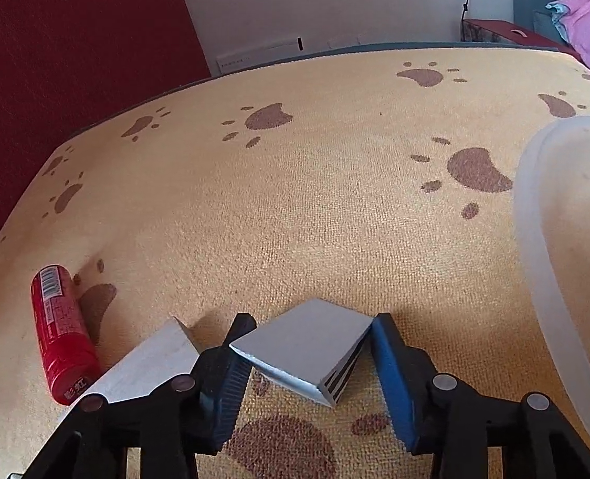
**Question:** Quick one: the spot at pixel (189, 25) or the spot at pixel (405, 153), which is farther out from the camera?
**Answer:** The spot at pixel (189, 25)

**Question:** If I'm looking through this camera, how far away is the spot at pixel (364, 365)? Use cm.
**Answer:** 11.6cm

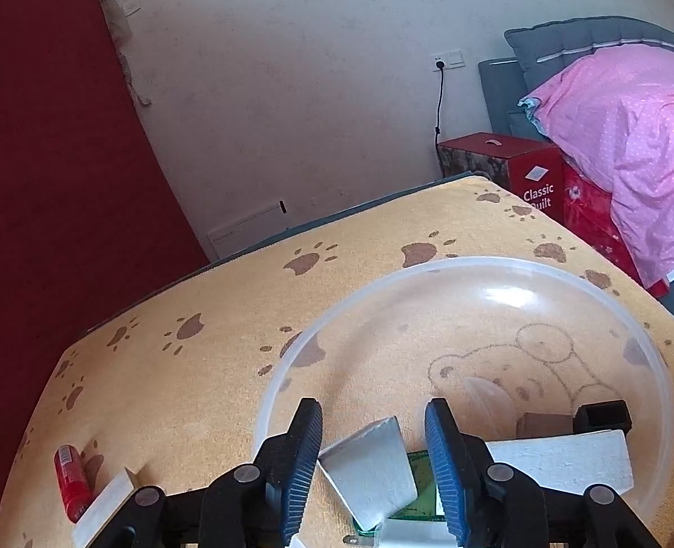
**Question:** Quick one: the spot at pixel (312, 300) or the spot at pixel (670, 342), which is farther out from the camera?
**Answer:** The spot at pixel (312, 300)

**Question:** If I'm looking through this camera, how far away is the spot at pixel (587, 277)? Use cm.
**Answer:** 22.4cm

